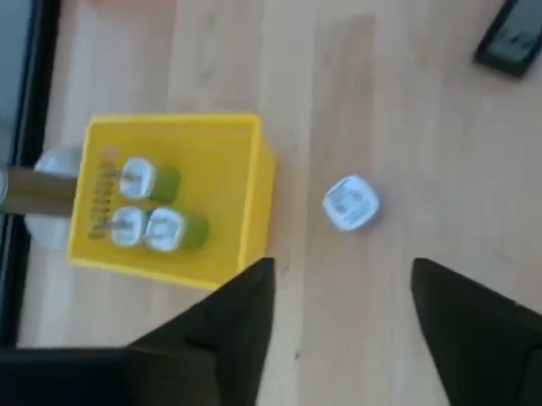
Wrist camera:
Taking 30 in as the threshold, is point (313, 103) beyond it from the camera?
No

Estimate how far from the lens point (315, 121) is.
Somewhere near 10.8 in.

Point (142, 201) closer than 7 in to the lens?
No

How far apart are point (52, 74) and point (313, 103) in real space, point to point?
It comes to 12.1 in.

